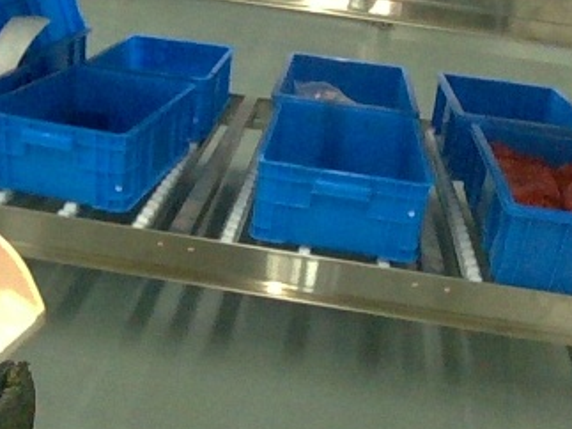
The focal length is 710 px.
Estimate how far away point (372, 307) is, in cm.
131.1
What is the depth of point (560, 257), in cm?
127.9
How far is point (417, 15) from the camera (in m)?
1.05
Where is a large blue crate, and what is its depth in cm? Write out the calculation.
Position in the image: (346, 185)
Opposite edges: (259, 166), (429, 192)
Apparent span = √((429 − 259)² + (192 − 166)²) = 172 px
Actual span ≈ 30.8 cm
Distance from the camera = focal length × actual span ÷ apparent span = 710 × 30.8 ÷ 172 = 127.1 cm
